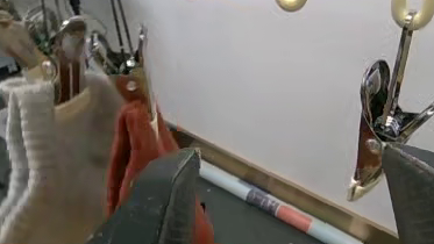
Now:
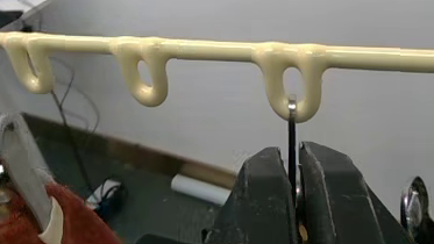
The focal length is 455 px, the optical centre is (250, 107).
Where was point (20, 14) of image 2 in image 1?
out of view
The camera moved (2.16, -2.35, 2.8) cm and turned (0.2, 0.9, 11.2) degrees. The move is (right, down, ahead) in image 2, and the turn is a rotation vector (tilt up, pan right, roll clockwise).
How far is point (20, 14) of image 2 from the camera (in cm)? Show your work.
In image 1: out of view, so can't triangulate
Depth ≈ 96.4 cm
